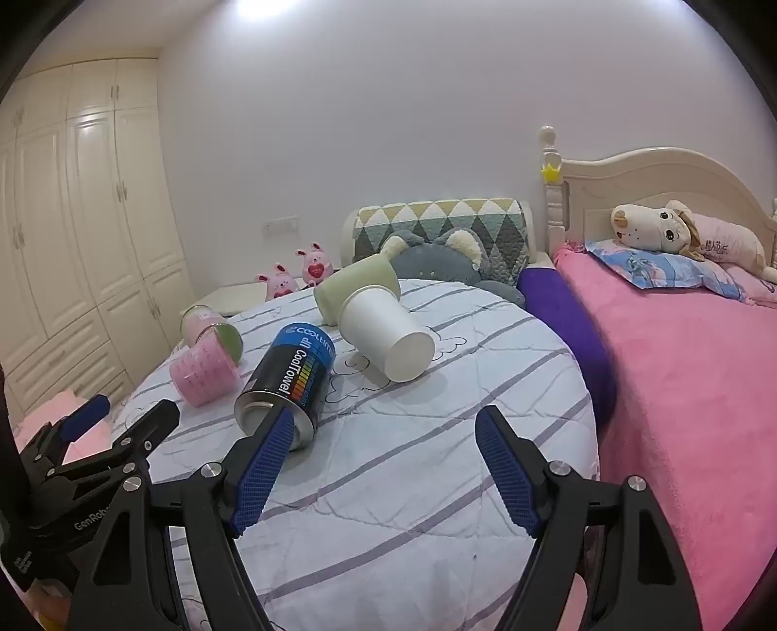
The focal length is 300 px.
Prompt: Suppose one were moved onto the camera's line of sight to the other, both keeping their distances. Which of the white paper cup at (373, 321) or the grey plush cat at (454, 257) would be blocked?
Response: the grey plush cat

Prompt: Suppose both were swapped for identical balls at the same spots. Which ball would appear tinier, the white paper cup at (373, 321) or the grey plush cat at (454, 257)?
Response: the grey plush cat

